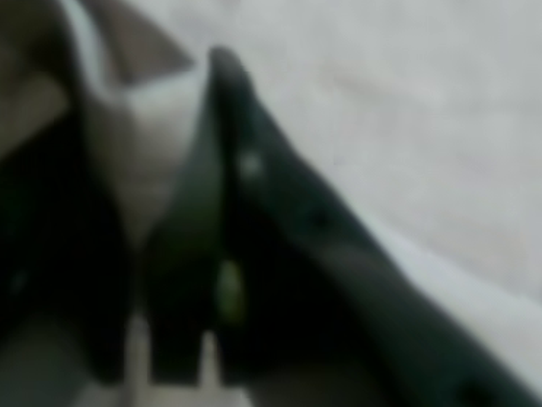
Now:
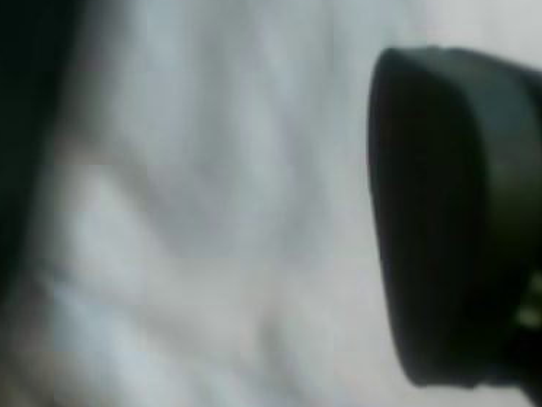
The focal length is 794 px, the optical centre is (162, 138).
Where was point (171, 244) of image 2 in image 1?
out of view
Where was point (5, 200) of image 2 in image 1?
out of view
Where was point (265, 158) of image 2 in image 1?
out of view
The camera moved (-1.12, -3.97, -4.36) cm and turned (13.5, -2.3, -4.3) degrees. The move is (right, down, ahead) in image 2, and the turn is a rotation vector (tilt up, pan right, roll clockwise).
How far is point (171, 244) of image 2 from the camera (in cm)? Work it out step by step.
In image 1: out of view, so can't triangulate
Depth by eye ≈ 21.1 cm
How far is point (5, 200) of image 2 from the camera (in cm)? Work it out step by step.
In image 1: out of view, so can't triangulate
Depth by eye ≈ 20.6 cm
